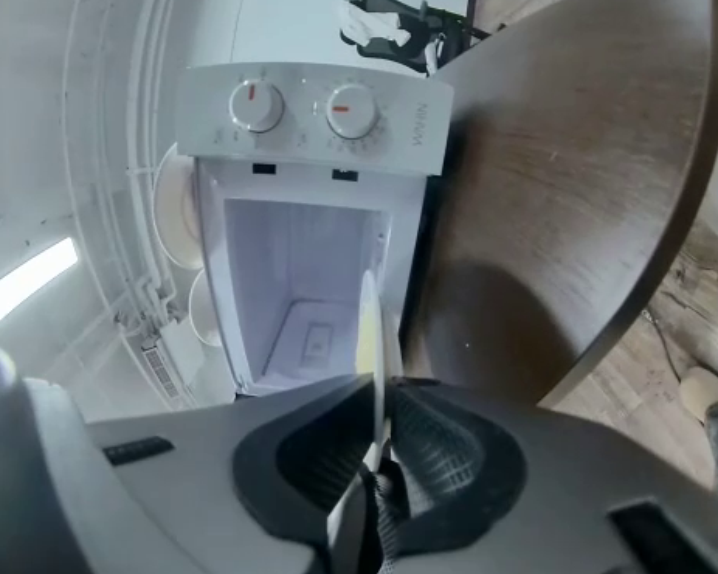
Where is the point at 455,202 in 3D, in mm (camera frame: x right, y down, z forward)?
(84, -73, 185)

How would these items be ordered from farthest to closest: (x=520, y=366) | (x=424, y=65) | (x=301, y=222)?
(x=424, y=65) → (x=301, y=222) → (x=520, y=366)

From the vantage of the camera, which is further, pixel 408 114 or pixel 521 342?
pixel 408 114

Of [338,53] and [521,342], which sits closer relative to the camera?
[521,342]

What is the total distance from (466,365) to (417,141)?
0.177m

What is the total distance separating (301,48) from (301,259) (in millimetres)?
2091

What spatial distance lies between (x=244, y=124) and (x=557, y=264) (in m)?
0.219

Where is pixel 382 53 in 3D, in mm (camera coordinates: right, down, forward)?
(123, -1588, 1140)

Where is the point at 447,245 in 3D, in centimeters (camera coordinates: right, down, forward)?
(8.0, -3.7, 20.1)

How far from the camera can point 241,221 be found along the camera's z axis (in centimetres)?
25.8

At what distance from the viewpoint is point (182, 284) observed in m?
2.574

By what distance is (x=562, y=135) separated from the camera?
6.8 cm

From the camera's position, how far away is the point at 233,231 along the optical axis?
0.243 meters

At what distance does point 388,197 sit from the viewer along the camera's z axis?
0.215 m

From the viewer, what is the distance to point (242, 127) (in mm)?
155

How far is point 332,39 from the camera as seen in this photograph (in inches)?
51.43

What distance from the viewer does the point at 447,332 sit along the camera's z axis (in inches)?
7.61

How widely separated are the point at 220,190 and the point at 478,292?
250 millimetres

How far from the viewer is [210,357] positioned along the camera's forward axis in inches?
119.28

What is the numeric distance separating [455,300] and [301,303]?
433 mm

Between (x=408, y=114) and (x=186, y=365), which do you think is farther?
(x=186, y=365)

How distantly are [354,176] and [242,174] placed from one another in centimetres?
11.0

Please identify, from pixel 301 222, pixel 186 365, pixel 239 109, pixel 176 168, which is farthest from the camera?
pixel 186 365
